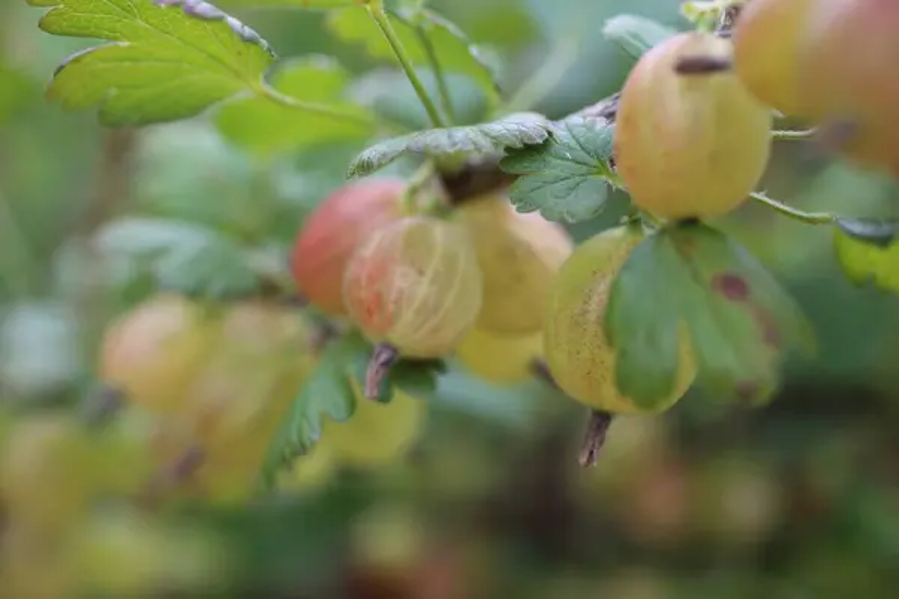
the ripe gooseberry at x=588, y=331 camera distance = 18 cm
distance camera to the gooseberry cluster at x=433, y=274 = 20 cm
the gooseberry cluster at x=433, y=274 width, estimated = 3 cm
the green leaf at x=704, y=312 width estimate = 2 cm
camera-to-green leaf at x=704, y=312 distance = 17 cm
